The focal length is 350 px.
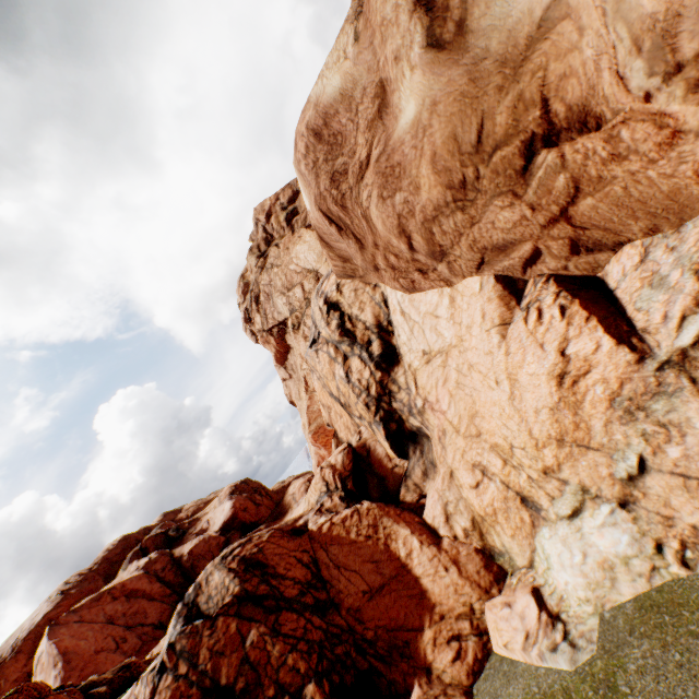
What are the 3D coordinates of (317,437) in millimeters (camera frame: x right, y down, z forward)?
(-2601, 7099, 28219)

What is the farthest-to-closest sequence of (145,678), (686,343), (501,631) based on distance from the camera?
1. (145,678)
2. (501,631)
3. (686,343)

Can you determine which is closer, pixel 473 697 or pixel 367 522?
pixel 473 697

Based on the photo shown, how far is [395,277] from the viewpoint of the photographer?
12164 millimetres

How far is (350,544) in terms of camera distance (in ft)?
34.4

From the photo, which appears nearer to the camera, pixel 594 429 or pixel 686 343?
pixel 686 343

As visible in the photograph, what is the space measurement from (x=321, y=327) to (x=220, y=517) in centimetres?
4600

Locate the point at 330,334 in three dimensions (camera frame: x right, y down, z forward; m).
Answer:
(-0.86, -0.66, 15.66)

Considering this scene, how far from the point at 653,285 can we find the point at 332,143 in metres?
9.79

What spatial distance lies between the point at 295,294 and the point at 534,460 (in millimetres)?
25288

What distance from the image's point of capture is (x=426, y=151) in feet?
27.9

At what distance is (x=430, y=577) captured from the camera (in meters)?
8.66

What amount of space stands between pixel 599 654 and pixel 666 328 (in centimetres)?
511

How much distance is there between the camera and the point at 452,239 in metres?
9.17

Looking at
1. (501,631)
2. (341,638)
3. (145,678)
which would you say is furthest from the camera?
(145,678)

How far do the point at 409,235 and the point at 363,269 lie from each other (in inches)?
167

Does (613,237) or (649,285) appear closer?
(649,285)

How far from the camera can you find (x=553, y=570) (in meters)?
6.73

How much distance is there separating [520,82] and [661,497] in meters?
7.69

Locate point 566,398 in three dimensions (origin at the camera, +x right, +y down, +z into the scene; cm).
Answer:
(424, 95, 683)

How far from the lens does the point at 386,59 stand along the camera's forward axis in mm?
8609

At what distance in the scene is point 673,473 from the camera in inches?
217

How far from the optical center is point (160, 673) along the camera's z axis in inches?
337
